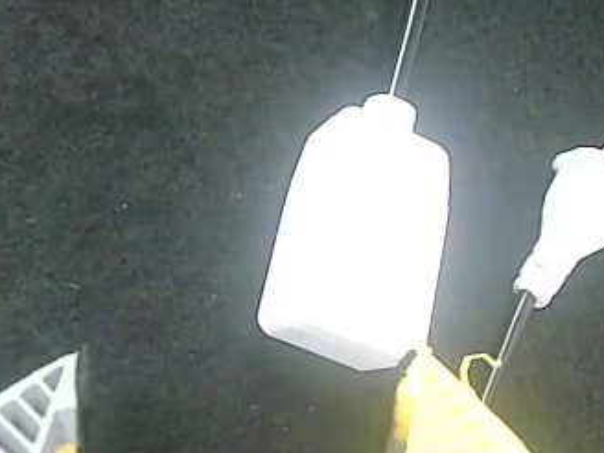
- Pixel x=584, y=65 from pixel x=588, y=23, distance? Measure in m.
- Somewhere around 0.014 m.
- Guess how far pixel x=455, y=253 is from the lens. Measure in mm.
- 205 mm from the camera.
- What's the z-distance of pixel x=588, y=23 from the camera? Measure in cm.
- The depth is 24.9 cm.
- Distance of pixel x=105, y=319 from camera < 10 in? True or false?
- True
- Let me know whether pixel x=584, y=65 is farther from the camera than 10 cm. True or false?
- True
